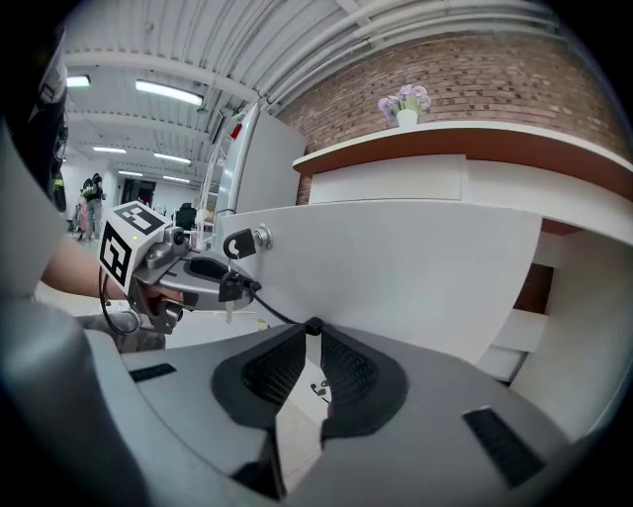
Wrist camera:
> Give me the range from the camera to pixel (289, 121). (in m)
It's about 1.633 m away.
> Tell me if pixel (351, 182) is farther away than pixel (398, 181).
yep
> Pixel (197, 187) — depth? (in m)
About 6.065 m from the camera.
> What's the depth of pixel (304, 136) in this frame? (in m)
The camera is 1.376 m from pixel (304, 136).
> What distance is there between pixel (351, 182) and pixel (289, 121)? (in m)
About 2.139 m apart.
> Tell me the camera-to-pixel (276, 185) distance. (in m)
The camera is 1.112 m from pixel (276, 185).
